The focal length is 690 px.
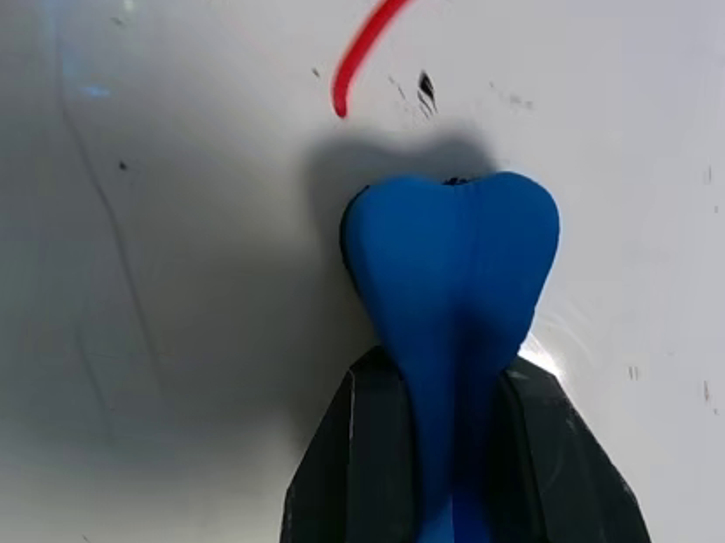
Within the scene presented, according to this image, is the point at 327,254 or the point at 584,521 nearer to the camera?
the point at 584,521

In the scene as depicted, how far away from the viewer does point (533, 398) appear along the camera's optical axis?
0.100 m

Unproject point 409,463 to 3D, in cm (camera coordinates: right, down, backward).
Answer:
(0.6, 2.6, -9.0)

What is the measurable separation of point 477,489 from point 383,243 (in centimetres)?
4.4

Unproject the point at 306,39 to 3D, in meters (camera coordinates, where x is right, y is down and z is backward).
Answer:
(-0.009, -0.039, -0.121)

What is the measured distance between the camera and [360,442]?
0.093 metres

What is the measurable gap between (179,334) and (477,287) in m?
0.052

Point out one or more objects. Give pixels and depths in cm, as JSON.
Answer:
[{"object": "blue eraser", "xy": [451, 281], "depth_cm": 11.2}]

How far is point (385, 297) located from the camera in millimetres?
110

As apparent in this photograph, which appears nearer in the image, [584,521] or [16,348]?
[584,521]

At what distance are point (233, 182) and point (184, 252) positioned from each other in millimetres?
15

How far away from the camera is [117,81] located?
10.9cm

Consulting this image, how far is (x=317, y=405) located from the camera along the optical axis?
0.136 m

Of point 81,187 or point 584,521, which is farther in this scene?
point 81,187

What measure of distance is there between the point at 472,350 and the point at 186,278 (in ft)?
0.165

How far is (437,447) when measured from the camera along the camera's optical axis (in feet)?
0.366

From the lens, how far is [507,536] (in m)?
0.094

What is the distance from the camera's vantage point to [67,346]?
0.370 feet
